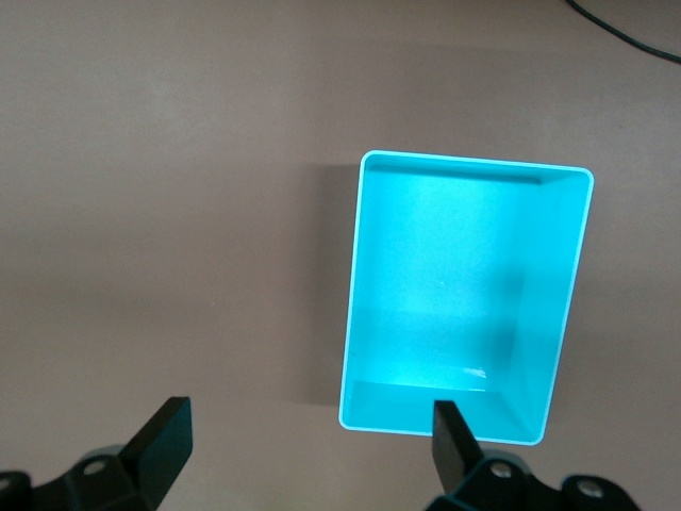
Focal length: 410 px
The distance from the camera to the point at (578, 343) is 21.9 in.
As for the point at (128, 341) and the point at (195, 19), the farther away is the point at (128, 341).
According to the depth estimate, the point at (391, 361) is 22.5 in from the camera.
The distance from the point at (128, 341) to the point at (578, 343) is 24.6 in.
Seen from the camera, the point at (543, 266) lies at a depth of 19.8 in.
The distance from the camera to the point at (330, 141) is 20.2 in.
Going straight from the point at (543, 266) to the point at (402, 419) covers 10.0 in.
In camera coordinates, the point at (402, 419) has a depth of 19.9 in.
